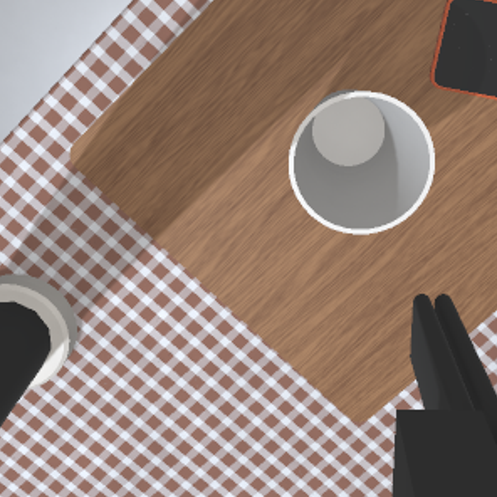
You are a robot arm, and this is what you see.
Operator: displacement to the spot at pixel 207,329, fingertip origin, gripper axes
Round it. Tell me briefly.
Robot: Should be 11 cm left, 18 cm down and 34 cm forward.
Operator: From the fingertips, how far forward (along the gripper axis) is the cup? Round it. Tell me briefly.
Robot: 33 cm forward.
